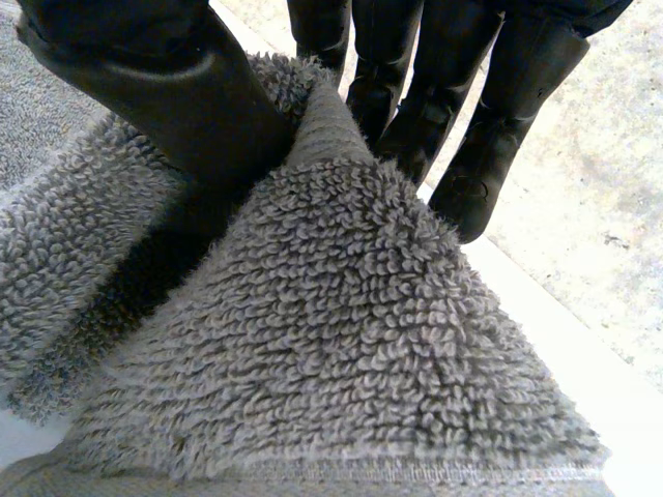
Seen from the camera, which is farther off, the spot at (551, 199) or the spot at (617, 40)?
=> spot at (551, 199)
Seen from the camera, which is farther off, the spot at (507, 244) or the spot at (639, 236)?
=> spot at (507, 244)
Report the depth value at the spot at (595, 211). Answer in inches.
=> 20.5
Please report the distance between the lens and the spot at (662, 364). Answer in inches.
=> 20.7
Compute the depth of the spot at (621, 240) in camera coordinates. Answer in inches.
=> 20.3
